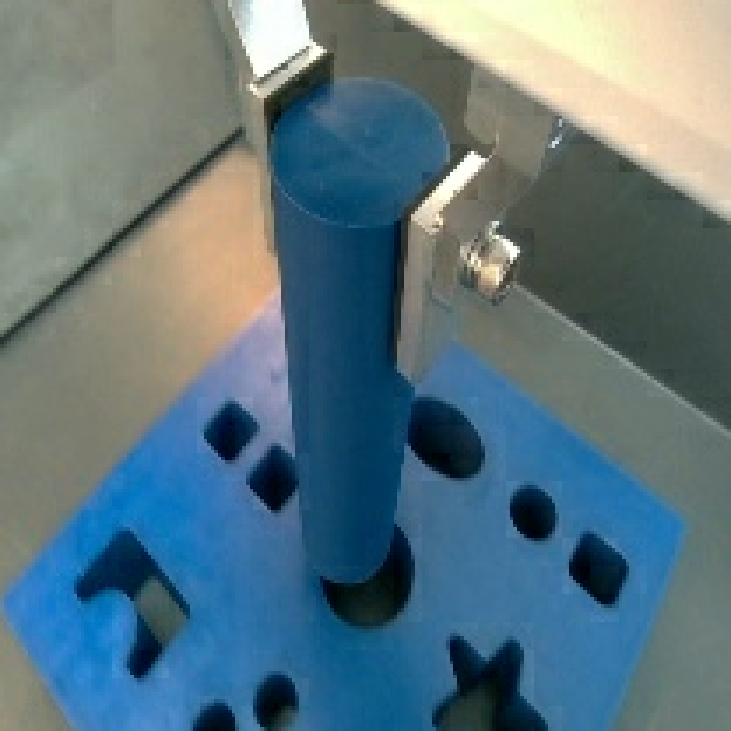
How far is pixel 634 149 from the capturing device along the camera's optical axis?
0.249ft

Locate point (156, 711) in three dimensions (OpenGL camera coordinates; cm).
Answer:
(-8.5, -10.5, -21.2)

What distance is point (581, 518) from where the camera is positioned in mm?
260

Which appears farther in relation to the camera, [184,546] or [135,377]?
[135,377]

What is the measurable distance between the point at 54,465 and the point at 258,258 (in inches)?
6.77

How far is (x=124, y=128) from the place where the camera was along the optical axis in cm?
40.9

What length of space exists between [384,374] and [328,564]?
0.08 metres

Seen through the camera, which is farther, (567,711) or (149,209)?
(149,209)

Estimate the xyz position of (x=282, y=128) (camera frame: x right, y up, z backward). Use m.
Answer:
(-0.018, 0.039, -0.120)

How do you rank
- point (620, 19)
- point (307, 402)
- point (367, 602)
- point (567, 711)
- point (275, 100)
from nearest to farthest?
point (620, 19) → point (275, 100) → point (307, 402) → point (567, 711) → point (367, 602)

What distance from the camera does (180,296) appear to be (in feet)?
1.24

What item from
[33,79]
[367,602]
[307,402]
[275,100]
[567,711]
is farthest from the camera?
[33,79]

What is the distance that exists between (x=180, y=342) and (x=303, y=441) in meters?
0.23

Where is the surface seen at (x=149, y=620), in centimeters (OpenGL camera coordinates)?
(-11.1, -9.8, -27.0)

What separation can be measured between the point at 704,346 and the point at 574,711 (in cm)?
20.3

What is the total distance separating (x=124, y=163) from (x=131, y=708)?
307 mm

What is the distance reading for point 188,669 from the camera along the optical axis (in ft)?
0.72

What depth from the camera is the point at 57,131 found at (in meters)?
0.38

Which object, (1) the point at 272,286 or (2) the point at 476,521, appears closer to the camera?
(2) the point at 476,521

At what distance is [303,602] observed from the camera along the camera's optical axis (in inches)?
9.26

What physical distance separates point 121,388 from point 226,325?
0.07m

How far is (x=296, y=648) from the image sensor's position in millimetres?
226

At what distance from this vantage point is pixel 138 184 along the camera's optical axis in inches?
16.22
